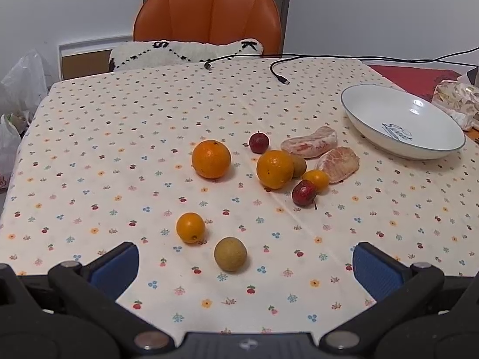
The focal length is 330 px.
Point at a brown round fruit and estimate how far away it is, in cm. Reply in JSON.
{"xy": [229, 254], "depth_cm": 24.7}
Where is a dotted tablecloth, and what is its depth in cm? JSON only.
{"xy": [145, 120], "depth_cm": 44.1}
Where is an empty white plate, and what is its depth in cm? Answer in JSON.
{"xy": [400, 127], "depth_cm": 48.4}
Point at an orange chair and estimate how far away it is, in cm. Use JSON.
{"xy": [206, 11], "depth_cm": 100.3}
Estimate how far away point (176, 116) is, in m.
0.458
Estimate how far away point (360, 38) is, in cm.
136.7
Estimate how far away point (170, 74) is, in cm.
59.5
